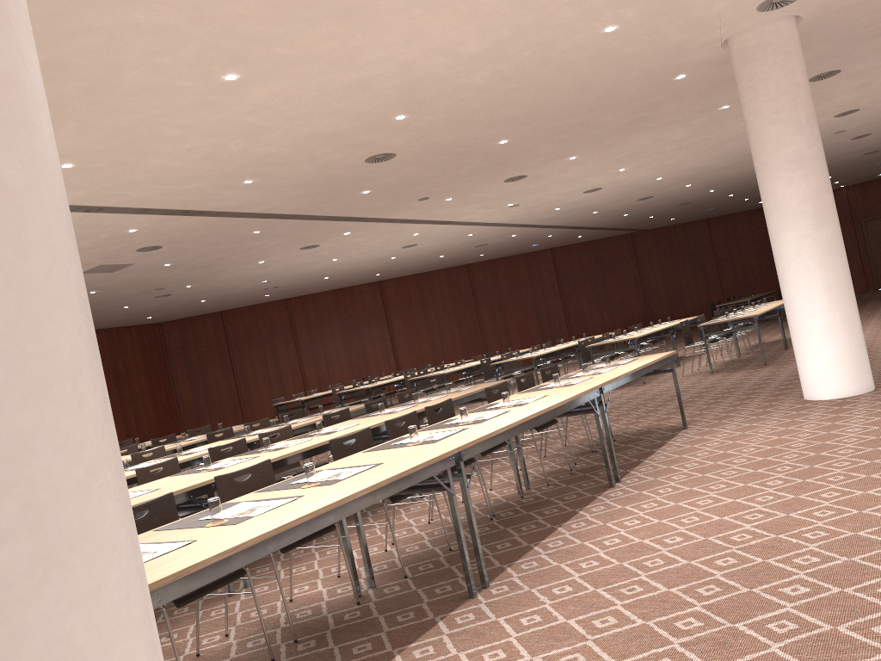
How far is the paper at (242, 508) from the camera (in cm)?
367.5
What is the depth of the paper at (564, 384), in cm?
693.1
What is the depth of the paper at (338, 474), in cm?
423.4
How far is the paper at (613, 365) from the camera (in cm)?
804.7
